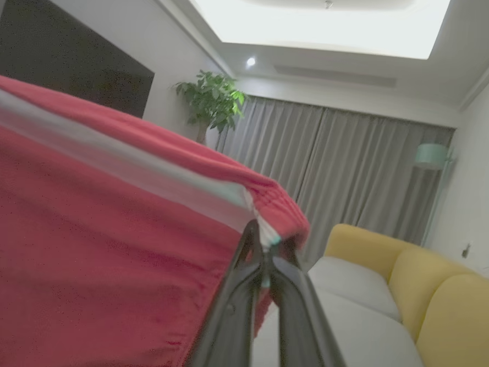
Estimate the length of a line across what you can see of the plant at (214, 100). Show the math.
Physical size ≈ 62.0 cm
Opposite edges: (191, 111), (237, 90)
Apparent size = √((237 − 191)² + (111 − 90)²) = 51 px
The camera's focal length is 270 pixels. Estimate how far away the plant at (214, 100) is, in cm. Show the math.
Depth = focal length × physical size ÷ apparent size = 270 × 62.0 ÷ 51 = 328.2 cm
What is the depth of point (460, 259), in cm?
186.1
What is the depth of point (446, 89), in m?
2.910
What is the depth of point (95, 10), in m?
2.092
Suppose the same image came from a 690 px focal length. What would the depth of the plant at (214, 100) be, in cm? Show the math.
Depth = focal length × physical size ÷ apparent size = 690 × 62.0 ÷ 51 = 838.8 cm
